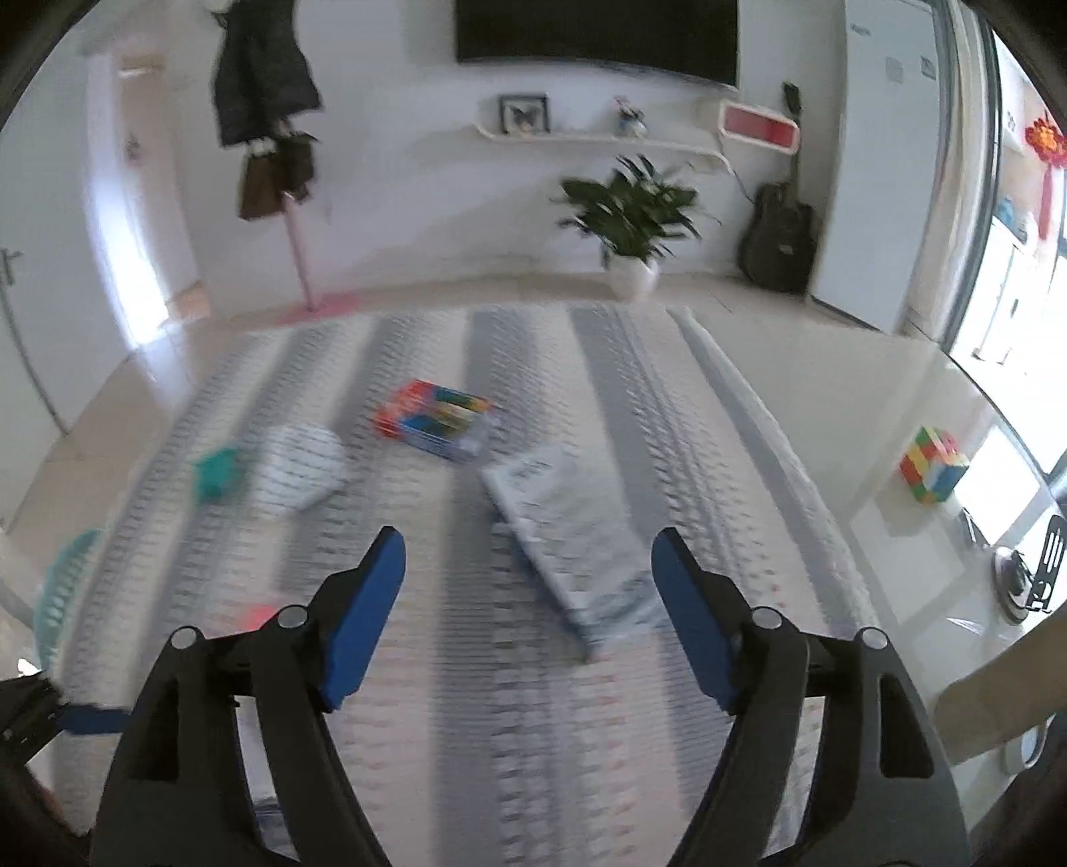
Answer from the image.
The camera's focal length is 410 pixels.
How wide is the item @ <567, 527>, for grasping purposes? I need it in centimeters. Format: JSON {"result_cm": 6.2}
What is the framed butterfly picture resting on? A white wall shelf
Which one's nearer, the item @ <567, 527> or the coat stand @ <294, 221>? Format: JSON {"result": "item @ <567, 527>"}
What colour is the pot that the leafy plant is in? White
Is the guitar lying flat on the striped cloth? No, the guitar is standing upright against the wall at the back of the room.
